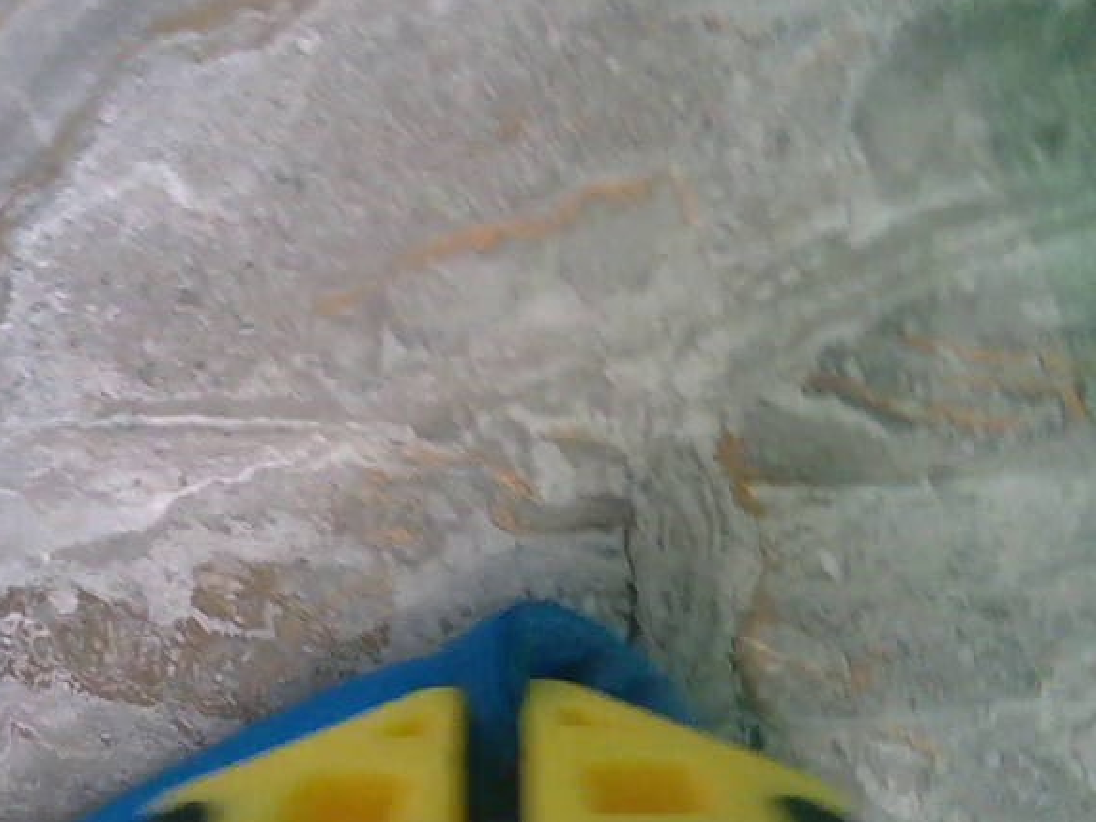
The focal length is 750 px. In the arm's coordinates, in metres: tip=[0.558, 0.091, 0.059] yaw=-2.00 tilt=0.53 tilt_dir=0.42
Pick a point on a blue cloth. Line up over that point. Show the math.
Blue cloth: at (534, 648)
Spot straight below the gripper: (560, 647)
Offset right in the picture: about -0.003 m
Offset up in the picture: about 0.001 m
Picture right, in the arm's axes = (cos(yaw), sin(yaw)) = (cos(-2.00), sin(-2.00)) = (-0.416, -0.909)
Picture up, in the arm's axes = (-sin(yaw), cos(yaw)) = (0.909, -0.416)
Move = offset right * picture right + offset up * picture up = -0.003 * (-0.416, -0.909) + 0.001 * (0.909, -0.416) = (0.002, 0.002) m
Goal = tip + move = (0.558, 0.091) + (0.002, 0.002) = (0.560, 0.093) m
Length of the move = sqrt(0.002^2 + 0.002^2) = 0.003 m
Lined up before moving (within 0.02 m)? 0.003 < 0.02, so yes
